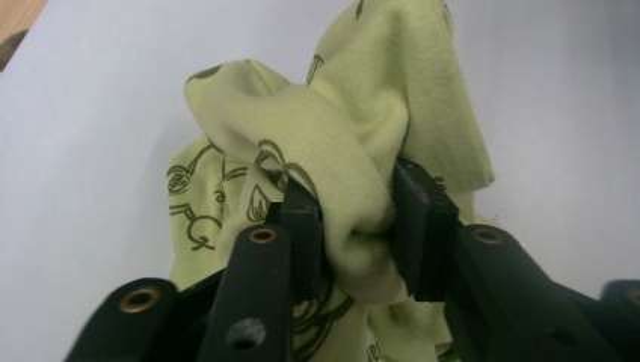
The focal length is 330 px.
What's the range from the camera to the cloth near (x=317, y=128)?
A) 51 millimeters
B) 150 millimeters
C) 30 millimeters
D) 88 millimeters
D
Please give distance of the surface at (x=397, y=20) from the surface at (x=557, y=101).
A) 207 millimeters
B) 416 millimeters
A
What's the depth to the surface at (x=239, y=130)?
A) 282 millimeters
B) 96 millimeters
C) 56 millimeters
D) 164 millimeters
B
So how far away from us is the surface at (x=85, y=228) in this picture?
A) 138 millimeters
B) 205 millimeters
B
